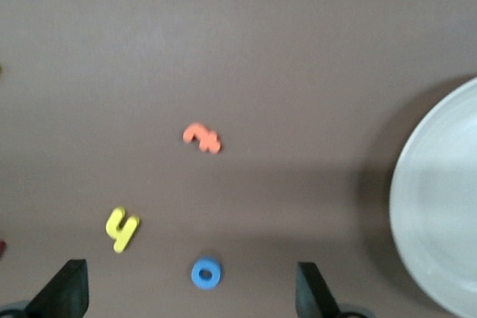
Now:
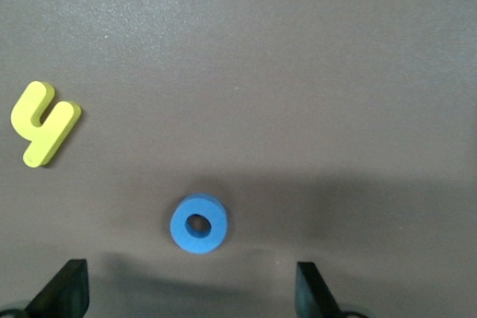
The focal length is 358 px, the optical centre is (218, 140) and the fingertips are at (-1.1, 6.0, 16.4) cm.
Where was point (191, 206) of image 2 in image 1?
[200, 265]
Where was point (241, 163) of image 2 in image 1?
[225, 239]
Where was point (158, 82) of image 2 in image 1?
[177, 200]
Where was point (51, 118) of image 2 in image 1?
[126, 226]
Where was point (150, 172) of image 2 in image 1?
[178, 248]
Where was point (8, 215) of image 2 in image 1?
[107, 278]
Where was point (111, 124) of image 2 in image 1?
[155, 225]
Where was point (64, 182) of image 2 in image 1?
[134, 258]
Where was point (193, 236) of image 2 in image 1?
[203, 281]
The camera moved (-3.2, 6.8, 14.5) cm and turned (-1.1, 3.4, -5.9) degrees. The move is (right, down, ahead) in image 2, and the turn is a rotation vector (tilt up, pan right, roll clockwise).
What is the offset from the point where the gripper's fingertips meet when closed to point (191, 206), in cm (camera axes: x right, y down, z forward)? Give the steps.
Match in image 1: (200, 265)
Lens distortion: small
With the camera's turn undone = (200, 265) rotated by (1.1, -3.4, 5.9) degrees = (166, 254)
Disparity in y = 254 − 206 = 48 px
Pixels from centre = 254 − 140 = 114 px
Depth = (focal length × move down − pixels from centre × move ahead) / disparity = (358 × 6.8 − 114 × 14.5) / 48 = (2434.4 − 1653) / 48 = 781.4 / 48 = 16.3 cm
Right of the camera = (x − centre x) × depth / focal length = (191 − 218) × 16.3 / 358 = -1.2 cm
Down from the camera = (y − centre y) × depth / focal length = (206 − 140) × 16.3 / 358 = 3.0 cm
Offset = (right, down, depth) − fingertips = (-1.2, 3.0, 16.3) − (-1.1, 6.0, 16.4) = (-0.1, -3.0, -0.1) cm
Between the fingers? no
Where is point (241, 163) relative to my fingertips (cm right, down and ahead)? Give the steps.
Match in image 1: (225, 239)
Lens distortion: small
With the camera's turn undone = (225, 239) rotated by (1.1, -3.4, 5.9) degrees = (194, 231)
Disparity in y = 231 − 163 = 68 px
Pixels from centre = 231 − 140 = 91 px
Depth = (focal length × move down − pixels from centre × move ahead) / disparity = (358 × 6.8 − 91 × 14.5) / 68 = (2434.4 − 1319.5) / 68 = 1114.9 / 68 = 16.4 cm
Right of the camera = (x − centre x) × depth / focal length = (241 − 218) × 16.4 / 358 = 1.1 cm
Down from the camera = (y − centre y) × depth / focal length = (163 − 140) × 16.4 / 358 = 1.1 cm
Offset = (right, down, depth) − fingertips = (1.1, 1.1, 16.4) − (-1.1, 6.0, 16.4) = (2.2, -4.9, 0.0) cm
Between the fingers? no
